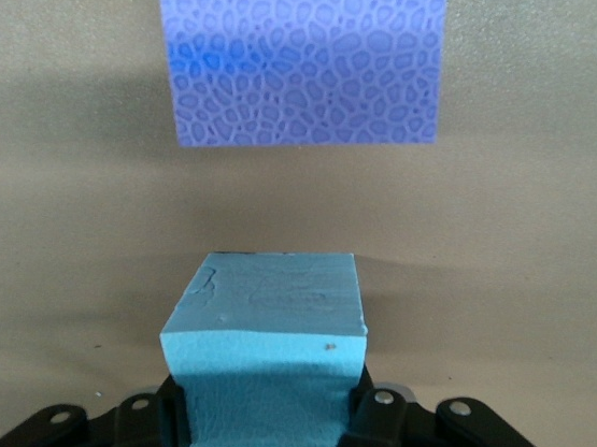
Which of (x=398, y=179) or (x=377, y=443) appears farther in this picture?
(x=398, y=179)

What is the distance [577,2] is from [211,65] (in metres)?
0.115

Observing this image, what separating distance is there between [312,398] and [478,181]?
94mm

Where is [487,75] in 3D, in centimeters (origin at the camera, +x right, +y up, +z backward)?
(6.3, 4.9, -13.6)

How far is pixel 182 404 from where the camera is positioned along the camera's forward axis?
13.3 cm

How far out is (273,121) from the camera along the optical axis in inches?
5.25

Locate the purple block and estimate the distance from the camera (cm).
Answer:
(300,54), 12.5 cm

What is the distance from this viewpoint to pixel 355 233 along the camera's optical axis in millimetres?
160

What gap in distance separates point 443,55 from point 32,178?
6.33 inches

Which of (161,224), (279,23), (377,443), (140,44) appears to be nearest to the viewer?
(377,443)

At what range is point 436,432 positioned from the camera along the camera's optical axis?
0.358 feet

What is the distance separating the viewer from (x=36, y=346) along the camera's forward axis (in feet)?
0.637

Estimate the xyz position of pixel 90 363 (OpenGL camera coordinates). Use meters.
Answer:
(-0.097, -0.066, -0.195)

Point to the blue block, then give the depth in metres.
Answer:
(267, 371), 0.123 metres

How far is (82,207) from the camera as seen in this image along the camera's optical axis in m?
0.168

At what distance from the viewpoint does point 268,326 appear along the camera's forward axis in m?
0.123

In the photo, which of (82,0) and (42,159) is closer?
(82,0)

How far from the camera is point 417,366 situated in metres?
0.177

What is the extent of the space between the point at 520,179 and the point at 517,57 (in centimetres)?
4.1
